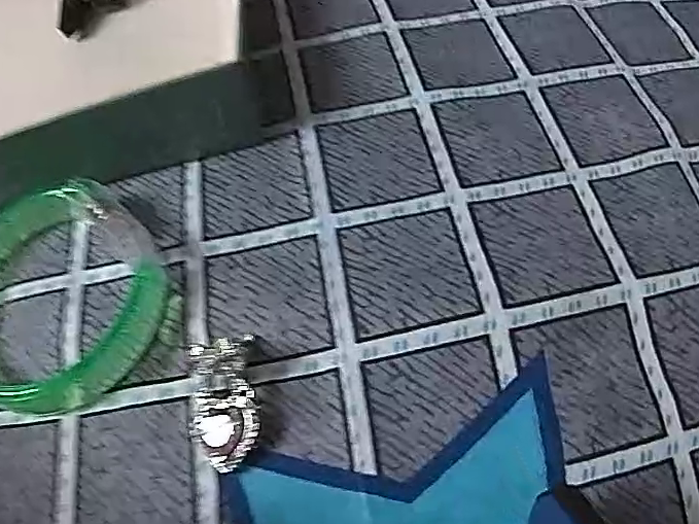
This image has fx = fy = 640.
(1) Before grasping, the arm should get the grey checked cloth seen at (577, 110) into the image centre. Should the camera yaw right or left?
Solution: right
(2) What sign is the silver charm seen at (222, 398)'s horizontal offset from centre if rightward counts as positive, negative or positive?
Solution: negative
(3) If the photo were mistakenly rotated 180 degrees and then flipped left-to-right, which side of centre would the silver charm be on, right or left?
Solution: left
